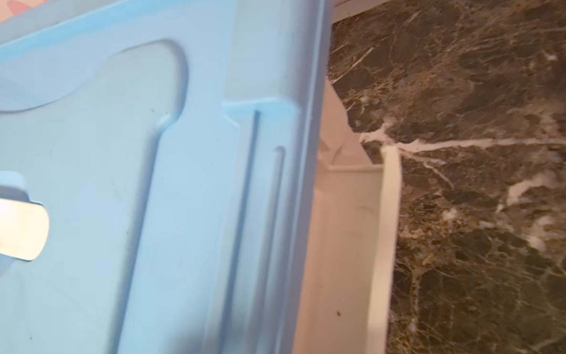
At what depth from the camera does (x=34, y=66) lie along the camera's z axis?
0.163 meters

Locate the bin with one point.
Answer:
[349,271]

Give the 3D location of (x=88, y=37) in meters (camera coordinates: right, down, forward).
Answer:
(-0.097, -0.066, 0.150)

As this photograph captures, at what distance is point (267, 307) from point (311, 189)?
1.32 inches

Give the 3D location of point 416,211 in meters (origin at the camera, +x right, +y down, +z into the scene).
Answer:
(0.092, 0.024, 0.254)

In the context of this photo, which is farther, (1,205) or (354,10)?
(354,10)

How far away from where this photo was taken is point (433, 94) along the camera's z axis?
0.913 feet

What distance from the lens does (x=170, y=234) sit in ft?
0.326

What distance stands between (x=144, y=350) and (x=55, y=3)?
0.177 meters

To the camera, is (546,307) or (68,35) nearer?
(68,35)

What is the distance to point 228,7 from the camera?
0.121 metres

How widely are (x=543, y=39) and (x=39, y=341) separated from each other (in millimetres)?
328

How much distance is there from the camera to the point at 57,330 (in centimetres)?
10.4

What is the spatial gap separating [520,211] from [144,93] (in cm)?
22.5

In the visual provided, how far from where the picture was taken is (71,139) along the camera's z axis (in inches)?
5.13

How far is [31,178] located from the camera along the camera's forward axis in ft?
0.441

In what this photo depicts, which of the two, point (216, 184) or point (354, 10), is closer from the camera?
point (216, 184)

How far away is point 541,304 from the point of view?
20.5 cm
